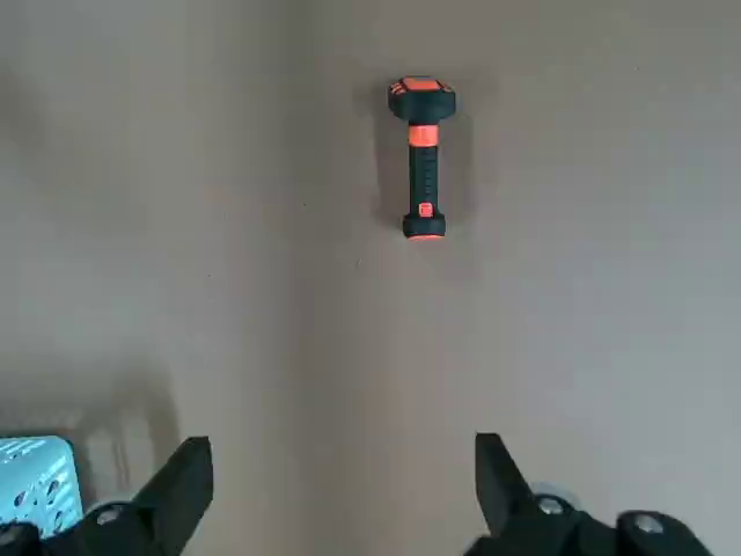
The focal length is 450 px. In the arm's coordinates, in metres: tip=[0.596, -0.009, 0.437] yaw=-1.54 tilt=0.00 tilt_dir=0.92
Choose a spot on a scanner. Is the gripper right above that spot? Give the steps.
Scanner: pixel (423, 155)
Spot straight below the gripper: (367, 284)
Gap right in the picture ≈ 0.064 m
Gap up in the picture ≈ 0.150 m
Picture right, in the arm's axes = (cos(yaw), sin(yaw)) = (cos(-1.54), sin(-1.54)) = (0.031, -1.000)
Picture up, in the arm's axes = (-sin(yaw), cos(yaw)) = (1.000, 0.031)
Move = gap right × picture right + gap up × picture up = 0.064 × (0.031, -1.000) + 0.150 × (1.000, 0.031) = (0.152, -0.059) m
Goal = tip + move = (0.596, -0.009) + (0.152, -0.059) = (0.748, -0.068) m
Distance to move = √(0.152² + (-0.059)²) = 0.163 m
Lined up (within 0.02 m)? 0.163 ≥ 0.02, so no
